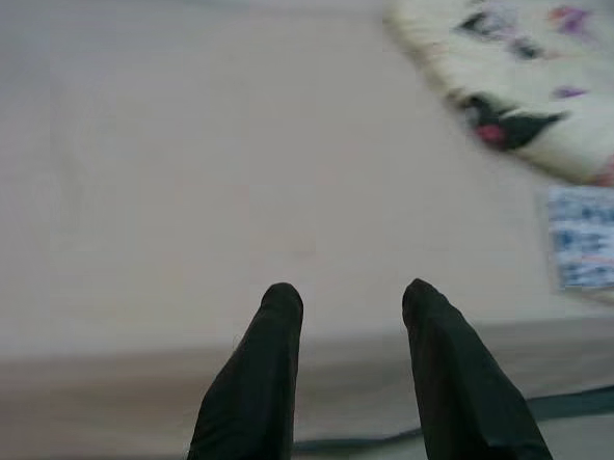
Say the depth of the point at (197, 305). Use centimetres. Format: JSON
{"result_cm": 45.1}
How long would a straight line from the point at (197, 305) to the point at (339, 250) be in centimetres? Format: JSON
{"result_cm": 17.3}
How far from the camera would you say the point at (109, 195) is in centimetres? Format: JSON
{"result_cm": 54.0}
camera to the point at (339, 250) distance pls
Use centimetres. Format: JSON
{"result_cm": 51.2}
Say which is nearer to the lens: the point at (57, 133) or the point at (177, 353). Format: JSON
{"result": "point at (177, 353)"}
Camera distance of the point at (217, 269) in centimetres? Format: JSON
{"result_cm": 48.2}
